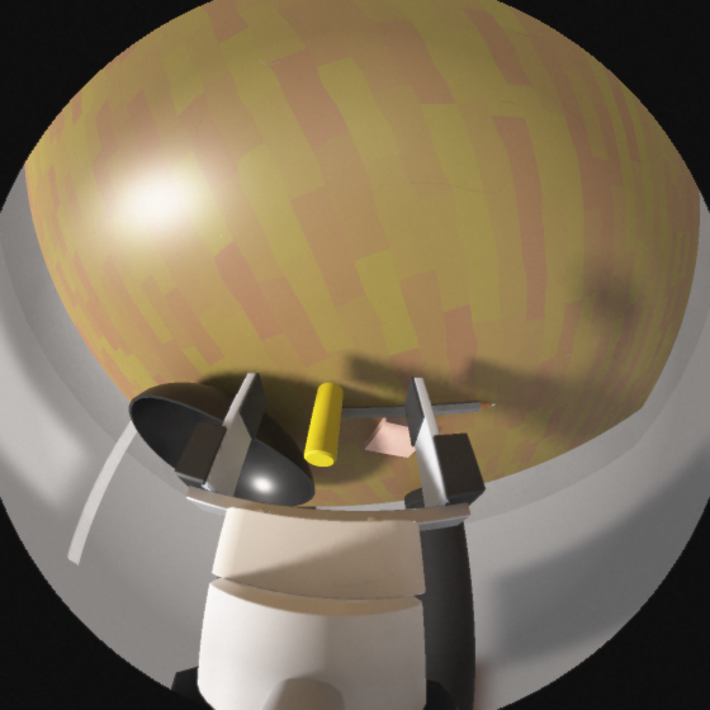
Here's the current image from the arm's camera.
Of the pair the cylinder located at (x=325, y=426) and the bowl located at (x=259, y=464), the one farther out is the bowl.
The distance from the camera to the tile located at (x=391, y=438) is 19.9 cm.
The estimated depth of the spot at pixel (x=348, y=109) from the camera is 6.9 cm.
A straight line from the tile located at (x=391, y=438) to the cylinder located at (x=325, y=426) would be 8.3 cm long.
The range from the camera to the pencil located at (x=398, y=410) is 17.7 cm.
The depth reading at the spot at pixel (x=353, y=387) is 17.4 cm.
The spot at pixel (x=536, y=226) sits 9.5 cm from the camera.
